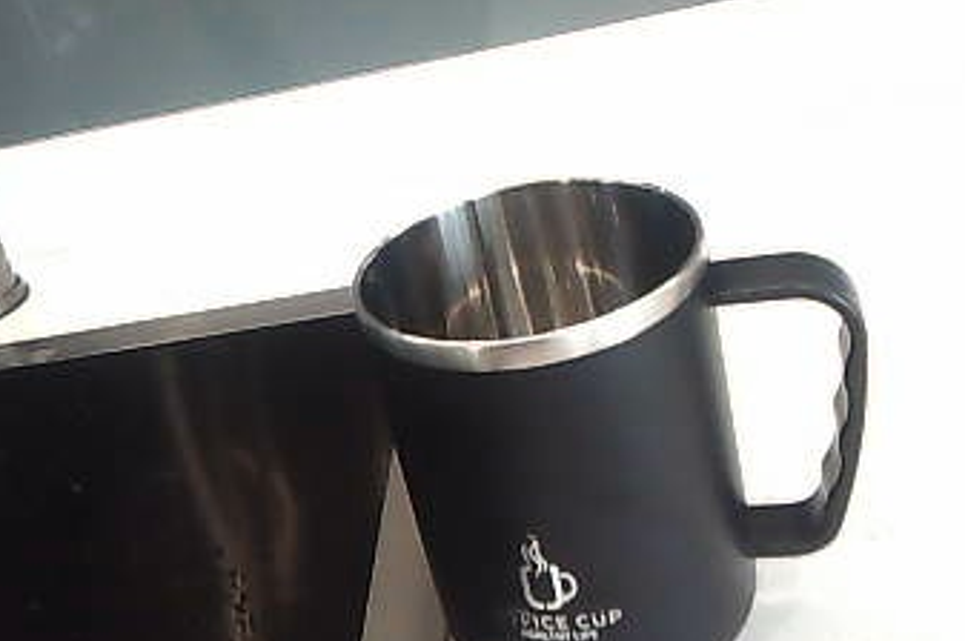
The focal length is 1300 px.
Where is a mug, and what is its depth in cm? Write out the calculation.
Position in the image: (576, 610)
Opposite edges: (410, 491), (864, 361)
Size in the image = sqrt((864 - 410)^2 + (491 - 361)^2) = 472 px
True size ≈ 10.9 cm
Distance from the camera = focal length * true size / size in the image = 1300 * 10.9 / 472 = 30.0 cm
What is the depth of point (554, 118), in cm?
61.7
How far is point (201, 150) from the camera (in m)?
0.647
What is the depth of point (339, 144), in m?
0.637
